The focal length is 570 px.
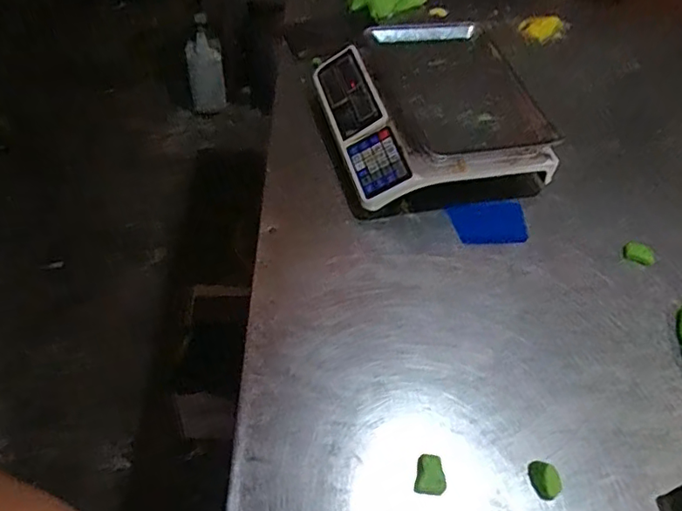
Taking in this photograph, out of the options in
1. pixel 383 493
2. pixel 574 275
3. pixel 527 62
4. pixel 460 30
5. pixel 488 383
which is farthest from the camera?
pixel 527 62

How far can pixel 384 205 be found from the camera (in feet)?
2.760

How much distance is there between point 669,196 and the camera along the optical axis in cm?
101.4

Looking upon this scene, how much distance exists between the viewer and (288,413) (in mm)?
690

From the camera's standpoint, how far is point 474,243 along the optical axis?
86.3 cm

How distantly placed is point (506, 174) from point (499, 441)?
15.67 inches

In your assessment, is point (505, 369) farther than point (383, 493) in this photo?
Yes

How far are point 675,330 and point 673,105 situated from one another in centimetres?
53.2

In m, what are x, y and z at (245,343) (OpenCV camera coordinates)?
(-0.124, 0.114, 0.734)

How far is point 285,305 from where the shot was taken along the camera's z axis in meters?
0.764

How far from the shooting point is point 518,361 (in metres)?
0.751

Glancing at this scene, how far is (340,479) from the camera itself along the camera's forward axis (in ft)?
2.115

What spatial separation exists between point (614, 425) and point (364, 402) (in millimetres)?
323

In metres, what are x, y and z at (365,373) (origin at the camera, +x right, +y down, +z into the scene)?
(0.032, 0.150, 0.720)

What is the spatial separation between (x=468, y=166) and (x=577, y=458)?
0.419 m

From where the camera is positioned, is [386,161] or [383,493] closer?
[383,493]

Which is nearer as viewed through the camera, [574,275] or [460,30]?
[574,275]

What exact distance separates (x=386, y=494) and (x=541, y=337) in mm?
307

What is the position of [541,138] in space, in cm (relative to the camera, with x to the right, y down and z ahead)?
(30.1, -17.6, 85.2)

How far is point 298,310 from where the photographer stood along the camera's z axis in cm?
76.7

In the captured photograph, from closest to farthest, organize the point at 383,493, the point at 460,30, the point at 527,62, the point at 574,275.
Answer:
the point at 383,493, the point at 574,275, the point at 460,30, the point at 527,62

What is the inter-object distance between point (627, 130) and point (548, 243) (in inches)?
14.64

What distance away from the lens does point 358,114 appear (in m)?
0.908
